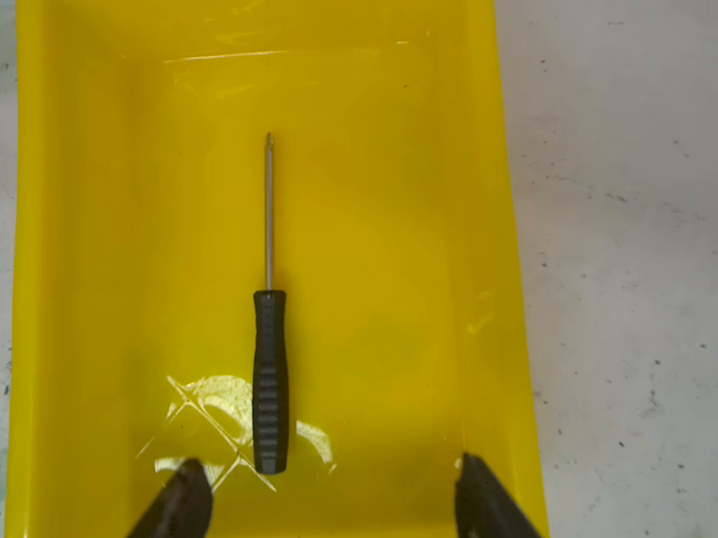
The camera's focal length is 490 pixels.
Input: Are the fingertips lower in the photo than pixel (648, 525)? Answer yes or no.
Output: No.
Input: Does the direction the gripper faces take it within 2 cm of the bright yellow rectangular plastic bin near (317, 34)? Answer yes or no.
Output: No.
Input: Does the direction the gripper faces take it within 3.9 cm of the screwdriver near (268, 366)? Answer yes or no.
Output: No.
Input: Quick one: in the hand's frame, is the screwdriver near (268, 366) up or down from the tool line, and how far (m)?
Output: Go 0.073 m down.
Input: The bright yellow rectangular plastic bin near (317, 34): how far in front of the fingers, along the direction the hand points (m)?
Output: Around 0.182 m to go.
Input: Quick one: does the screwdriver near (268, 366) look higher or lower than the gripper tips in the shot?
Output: The screwdriver near (268, 366) is higher in the shot.
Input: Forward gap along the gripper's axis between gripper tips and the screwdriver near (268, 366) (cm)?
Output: About 10.2 cm, forward only.
